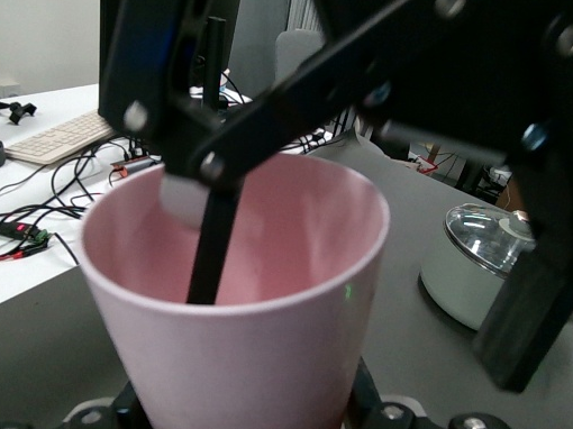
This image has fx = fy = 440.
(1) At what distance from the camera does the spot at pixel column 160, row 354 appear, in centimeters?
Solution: The depth of the spot at pixel column 160, row 354 is 8.2 cm.
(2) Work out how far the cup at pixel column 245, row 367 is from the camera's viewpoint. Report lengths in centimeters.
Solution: Measured from the camera, the cup at pixel column 245, row 367 is 8.1 cm away.
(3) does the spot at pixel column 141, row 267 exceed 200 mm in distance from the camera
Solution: nope
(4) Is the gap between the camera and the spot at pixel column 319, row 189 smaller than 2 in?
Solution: nope
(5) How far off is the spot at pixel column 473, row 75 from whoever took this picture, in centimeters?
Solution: The camera sees the spot at pixel column 473, row 75 at a depth of 10.6 cm.
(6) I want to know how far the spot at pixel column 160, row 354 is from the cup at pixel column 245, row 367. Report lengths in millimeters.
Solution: The direct distance between the spot at pixel column 160, row 354 and the cup at pixel column 245, row 367 works out to 17 mm.
